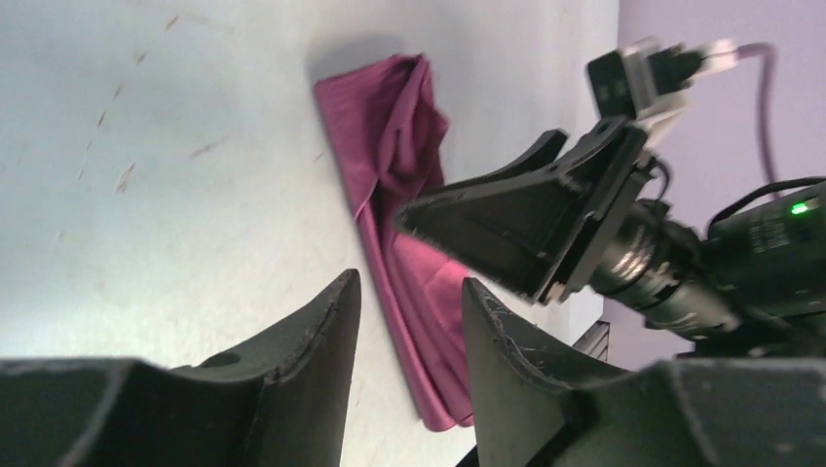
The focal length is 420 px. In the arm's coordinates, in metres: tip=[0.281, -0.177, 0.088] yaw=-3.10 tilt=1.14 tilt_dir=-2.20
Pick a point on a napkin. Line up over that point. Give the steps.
Napkin: at (385, 165)
Going straight down, the gripper lands at: (271, 263)
Gap right in the image ≈ 0.055 m
Gap up in the image ≈ 0.047 m
Image right, in the arm's axes = (cos(yaw), sin(yaw)) = (cos(-3.10), sin(-3.10)) = (-0.999, -0.042)
Image up, in the arm's axes = (-sin(yaw), cos(yaw)) = (0.042, -0.999)
Move = gap right × image right + gap up × image up = 0.055 × (-0.999, -0.042) + 0.047 × (0.042, -0.999) = (-0.053, -0.049) m
New position = tip + move = (0.281, -0.177) + (-0.053, -0.049) = (0.228, -0.226) m
Length of the move = √((-0.053)² + (-0.049)²) = 0.072 m
Already lined up (within 0.02 m)? 0.072 ≥ 0.02, so no
